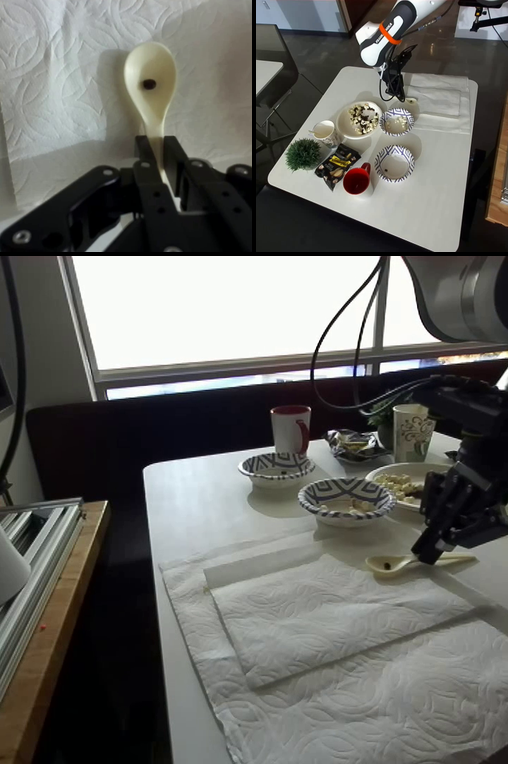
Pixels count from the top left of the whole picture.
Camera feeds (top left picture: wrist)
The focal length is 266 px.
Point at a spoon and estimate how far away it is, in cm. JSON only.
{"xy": [153, 106], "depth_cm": 17.0}
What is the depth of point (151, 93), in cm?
17.2
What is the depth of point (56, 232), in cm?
8.7
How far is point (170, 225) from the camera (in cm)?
8.0
